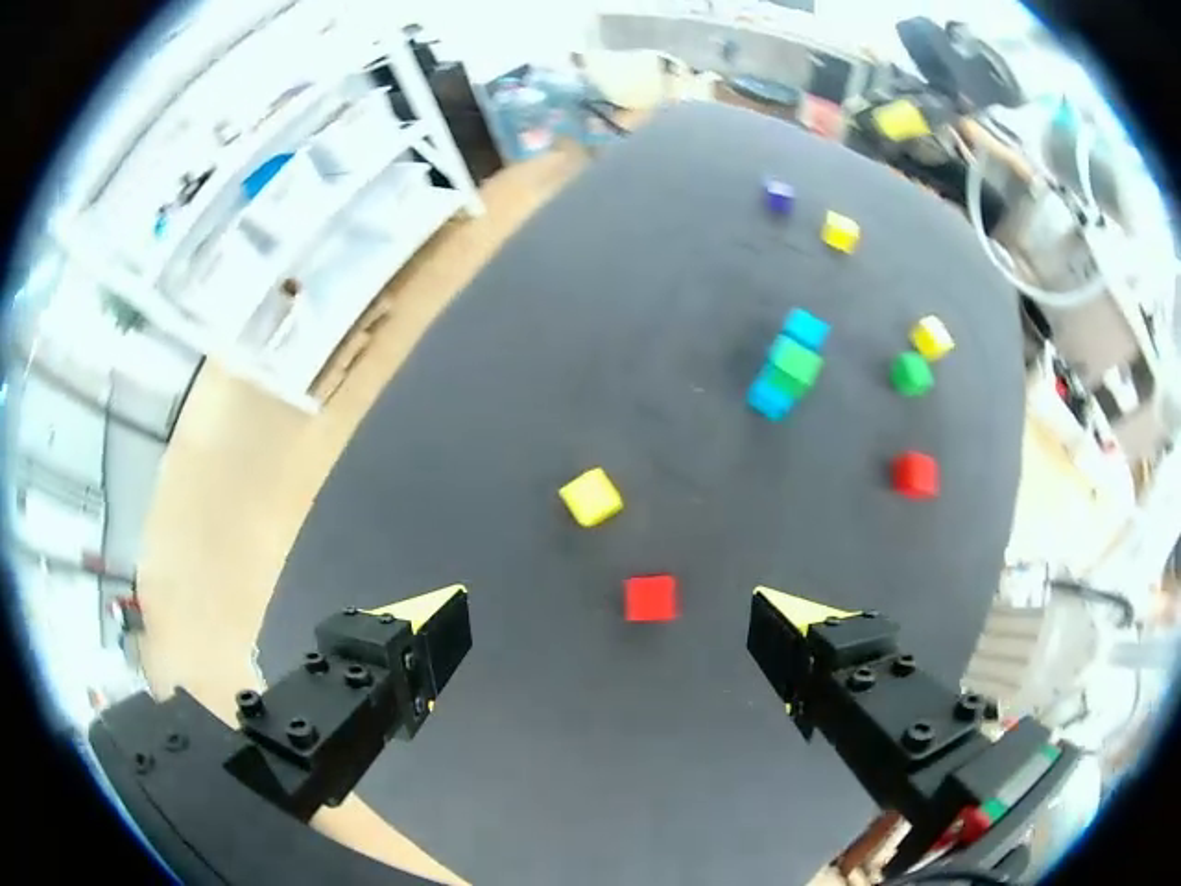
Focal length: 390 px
The estimated width of the yellow cube at (x=591, y=495) is 3.9cm.
The actual distance between the yellow cube at (x=591, y=495) and the red cube at (x=646, y=595) is close to 8.2cm.
